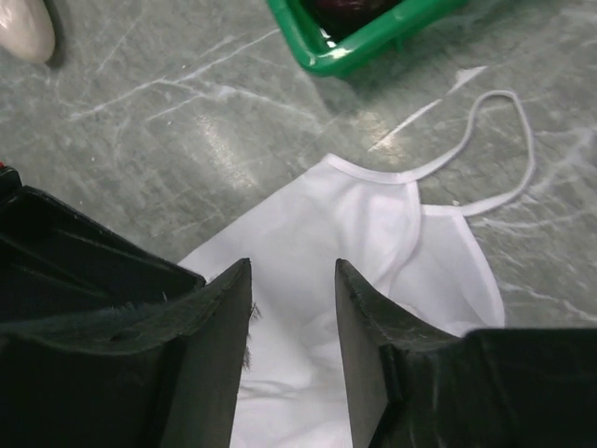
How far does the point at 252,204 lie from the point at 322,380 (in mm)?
153

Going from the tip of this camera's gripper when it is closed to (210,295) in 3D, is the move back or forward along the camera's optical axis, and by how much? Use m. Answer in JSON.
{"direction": "back", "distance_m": 0.046}

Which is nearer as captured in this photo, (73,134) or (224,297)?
(224,297)

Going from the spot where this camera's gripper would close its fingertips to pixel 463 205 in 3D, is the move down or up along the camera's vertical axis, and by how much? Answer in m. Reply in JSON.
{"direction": "up", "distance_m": 0.030}

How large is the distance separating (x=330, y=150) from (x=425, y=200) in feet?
0.267

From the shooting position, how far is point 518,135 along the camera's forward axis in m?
0.253

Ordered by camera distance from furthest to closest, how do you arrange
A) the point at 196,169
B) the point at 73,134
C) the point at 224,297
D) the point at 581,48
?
the point at 73,134 → the point at 196,169 → the point at 581,48 → the point at 224,297

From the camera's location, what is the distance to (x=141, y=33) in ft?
1.075

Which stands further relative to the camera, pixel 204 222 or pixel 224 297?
pixel 204 222

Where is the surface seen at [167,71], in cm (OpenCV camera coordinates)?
(-12.2, -13.3, 32.2)

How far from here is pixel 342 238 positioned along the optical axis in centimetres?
28.2

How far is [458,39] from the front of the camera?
0.260 m

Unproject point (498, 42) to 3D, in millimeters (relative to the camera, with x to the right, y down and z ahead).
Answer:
(135, -125, 253)

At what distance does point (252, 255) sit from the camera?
30.3cm

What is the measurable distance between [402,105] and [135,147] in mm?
237

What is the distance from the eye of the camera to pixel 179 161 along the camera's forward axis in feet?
1.060

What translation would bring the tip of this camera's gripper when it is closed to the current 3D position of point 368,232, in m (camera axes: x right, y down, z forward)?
(0.053, -0.010, 0.129)

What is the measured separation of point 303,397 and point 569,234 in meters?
0.230

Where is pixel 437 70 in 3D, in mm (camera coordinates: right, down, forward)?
(96, -110, 265)

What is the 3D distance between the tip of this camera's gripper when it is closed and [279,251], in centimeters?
14.9

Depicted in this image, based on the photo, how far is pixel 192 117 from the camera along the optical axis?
1.042 ft

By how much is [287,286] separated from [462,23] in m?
0.234

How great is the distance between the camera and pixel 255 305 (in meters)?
0.305

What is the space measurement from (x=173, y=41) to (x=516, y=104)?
0.281m

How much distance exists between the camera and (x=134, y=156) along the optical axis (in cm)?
33.5

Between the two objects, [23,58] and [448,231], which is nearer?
[448,231]

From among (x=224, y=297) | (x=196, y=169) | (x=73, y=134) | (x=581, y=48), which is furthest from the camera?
(x=73, y=134)
